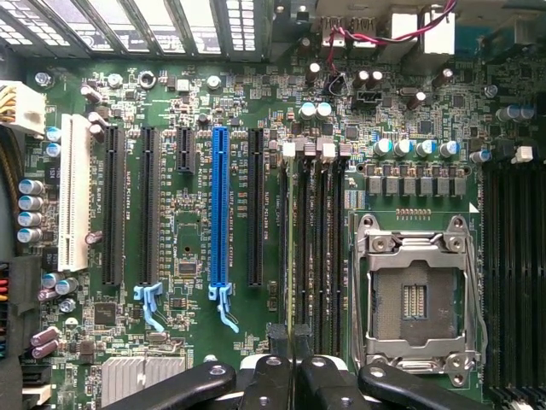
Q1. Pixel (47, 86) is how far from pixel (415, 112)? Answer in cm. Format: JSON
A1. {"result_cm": 22.1}

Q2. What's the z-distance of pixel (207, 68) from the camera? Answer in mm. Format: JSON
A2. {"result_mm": 201}

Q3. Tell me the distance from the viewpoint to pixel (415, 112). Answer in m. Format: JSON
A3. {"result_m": 0.205}

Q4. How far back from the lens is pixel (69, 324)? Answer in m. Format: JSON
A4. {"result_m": 0.193}

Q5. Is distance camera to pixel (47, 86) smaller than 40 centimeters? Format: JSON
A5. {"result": true}

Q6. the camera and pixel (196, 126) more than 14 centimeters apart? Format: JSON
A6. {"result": true}

